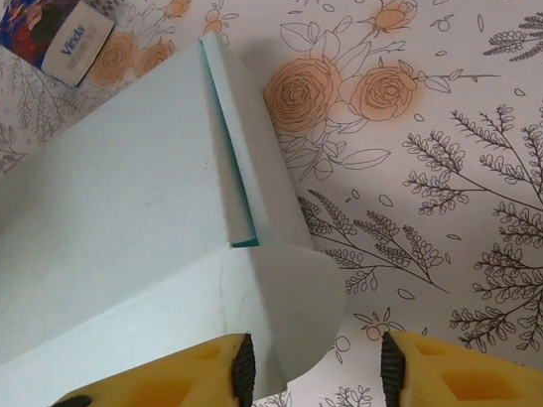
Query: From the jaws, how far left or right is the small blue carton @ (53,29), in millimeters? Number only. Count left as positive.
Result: +160
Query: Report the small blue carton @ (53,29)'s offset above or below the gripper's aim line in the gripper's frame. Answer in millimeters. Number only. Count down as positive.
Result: -68
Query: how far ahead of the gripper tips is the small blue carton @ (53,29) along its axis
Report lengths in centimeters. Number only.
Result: 19.0
